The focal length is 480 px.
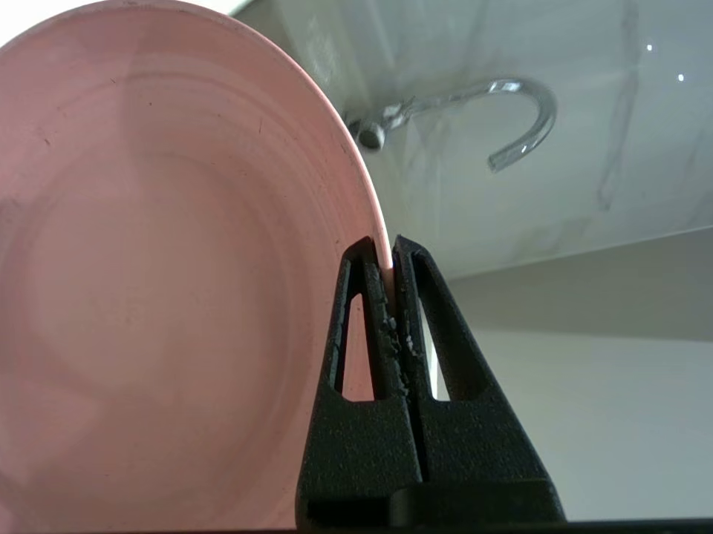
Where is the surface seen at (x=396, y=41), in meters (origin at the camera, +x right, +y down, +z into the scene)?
(0.064, -0.357, 0.766)

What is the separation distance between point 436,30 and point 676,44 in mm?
333

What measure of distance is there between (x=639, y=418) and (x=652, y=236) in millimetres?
363

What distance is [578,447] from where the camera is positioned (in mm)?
702

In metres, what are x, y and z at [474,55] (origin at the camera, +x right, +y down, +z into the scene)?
(0.183, -0.328, 0.747)

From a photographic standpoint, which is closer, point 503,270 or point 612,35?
point 612,35

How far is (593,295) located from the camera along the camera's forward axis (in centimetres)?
86.9

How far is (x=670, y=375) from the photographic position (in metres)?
0.708

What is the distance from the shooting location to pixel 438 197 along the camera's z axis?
935 millimetres

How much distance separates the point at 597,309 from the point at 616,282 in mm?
68

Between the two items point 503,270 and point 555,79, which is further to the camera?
point 503,270

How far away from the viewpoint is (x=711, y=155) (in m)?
0.754

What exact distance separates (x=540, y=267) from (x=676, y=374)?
1.088ft

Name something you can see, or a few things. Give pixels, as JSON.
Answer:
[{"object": "flat round pale-pink ceramic plate", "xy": [101, 297]}]

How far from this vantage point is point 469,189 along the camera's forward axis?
907 millimetres

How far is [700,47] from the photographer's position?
659 millimetres

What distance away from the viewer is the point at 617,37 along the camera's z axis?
2.204 feet
